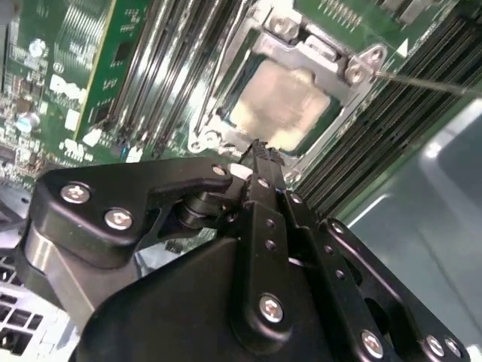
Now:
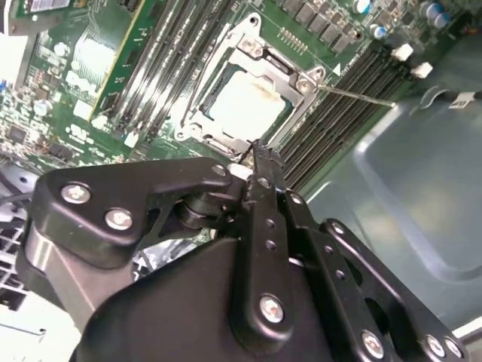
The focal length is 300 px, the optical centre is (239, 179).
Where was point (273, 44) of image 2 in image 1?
[312, 19]
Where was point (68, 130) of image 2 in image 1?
[62, 146]
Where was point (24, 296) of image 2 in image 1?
[30, 336]
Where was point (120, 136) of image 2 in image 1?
[121, 151]
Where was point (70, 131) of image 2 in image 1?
[64, 148]
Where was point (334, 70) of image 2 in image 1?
[398, 49]
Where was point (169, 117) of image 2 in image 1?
[179, 124]
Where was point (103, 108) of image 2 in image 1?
[93, 121]
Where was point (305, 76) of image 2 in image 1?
[357, 61]
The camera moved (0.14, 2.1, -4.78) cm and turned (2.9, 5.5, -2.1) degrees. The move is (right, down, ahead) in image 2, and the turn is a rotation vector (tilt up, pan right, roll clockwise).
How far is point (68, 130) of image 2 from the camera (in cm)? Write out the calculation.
In image 1: (62, 146)
Lens distortion: small
Without the rotation = (62, 146) rotated by (-2.9, -5.5, 2.1) degrees = (23, 152)
Disparity in x = 23 - 68 = -45 px
Pixels from centre = 23 - 239 = -216 px
Depth = (focal length * move right - pixels from centre * move ahead) / disparity = (300 * 0.14 - (-216) * (-4.78)) / (-45) = (42 - 1032.48) / (-45) = -990.48 / (-45) = 22.0 cm
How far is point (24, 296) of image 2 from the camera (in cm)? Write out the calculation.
In image 1: (30, 336)
Lens distortion: small
Without the rotation = (30, 336) rotated by (-2.9, -5.5, 2.1) degrees = (-30, 360)
Disparity in y = 360 - 296 = 64 px
Pixels from centre = 360 - 179 = 181 px
Depth = (focal length * move down - pixels from centre * move ahead) / disparity = (300 * 2.1 - 181 * (-4.78)) / 64 = (630 - (-865.18)) / 64 = 1495.18 / 64 = 23.4 cm
